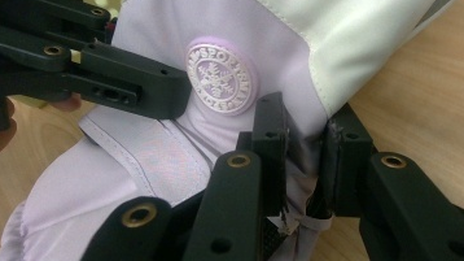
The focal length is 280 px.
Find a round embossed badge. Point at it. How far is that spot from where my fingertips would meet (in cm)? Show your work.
Where the fingertips would meet: pixel (294, 121), depth: about 11.2 cm
Round embossed badge: pixel (219, 72), depth: about 9.1 cm
Forward = object depth - fingertip depth = 9.1 - 11.2 = -2.1 cm
Right of the fingertips: about -2.6 cm
Down from the fingertips: about -1.7 cm
Distance = sqrt(forward^2 + right^2 + down^2) = sqrt((-2.1)^2 + (-2.6)^2 + (-1.7)^2) = 3.7 cm
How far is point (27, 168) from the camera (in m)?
0.21
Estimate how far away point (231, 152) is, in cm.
7.3
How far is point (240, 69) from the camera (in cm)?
9.0
